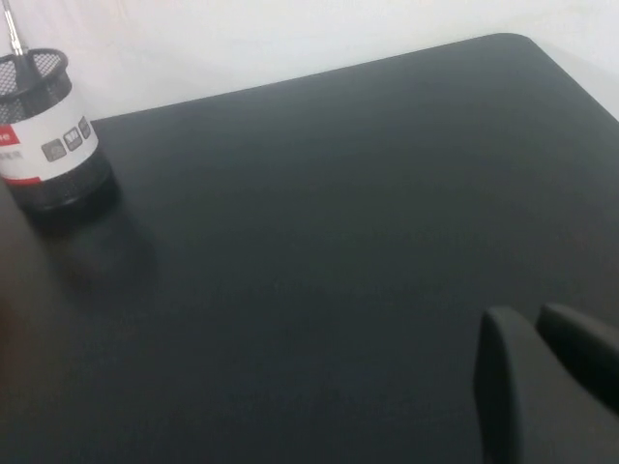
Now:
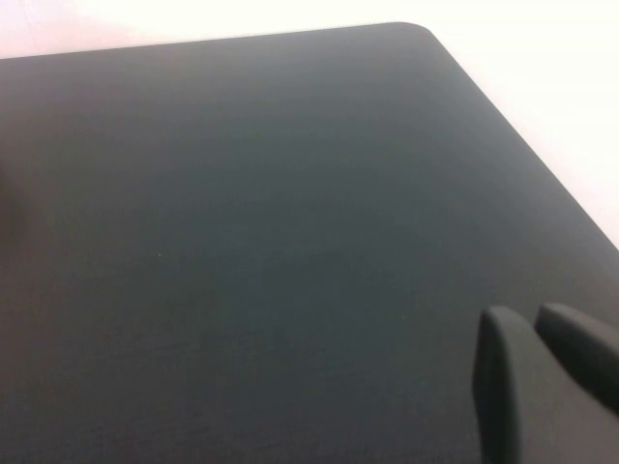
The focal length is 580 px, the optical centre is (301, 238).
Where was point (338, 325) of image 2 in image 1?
[455, 363]
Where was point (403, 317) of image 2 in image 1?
hidden
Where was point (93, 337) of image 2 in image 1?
[224, 380]
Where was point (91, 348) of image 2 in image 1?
[223, 390]
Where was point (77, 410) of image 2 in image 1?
[215, 449]
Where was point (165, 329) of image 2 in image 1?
[288, 370]
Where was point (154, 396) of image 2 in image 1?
[282, 436]
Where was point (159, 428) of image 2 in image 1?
out of view
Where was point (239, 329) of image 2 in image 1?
[357, 369]
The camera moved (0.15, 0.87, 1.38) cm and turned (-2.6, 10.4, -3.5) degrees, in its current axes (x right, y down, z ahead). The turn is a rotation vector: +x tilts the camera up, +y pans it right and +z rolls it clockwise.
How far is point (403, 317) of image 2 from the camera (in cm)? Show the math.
Same point in image 1: hidden, so can't triangulate
Depth ≈ 31.0 cm
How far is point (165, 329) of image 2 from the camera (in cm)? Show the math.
Same point in image 1: (288, 370)
Lens distortion: small
Without the rotation = (288, 370) rotated by (2.6, -10.4, 3.5) degrees = (174, 341)
Shift in y = 341 - 329 = 12 px
Pixels from centre = 341 - 238 = 103 px
Depth = (focal length × move down - pixels from centre × move ahead) / shift = (580 × 0.87 - 103 × 1.38) / 12 = (504.6 - 142.14) / 12 = 362.46 / 12 = 30.2 cm
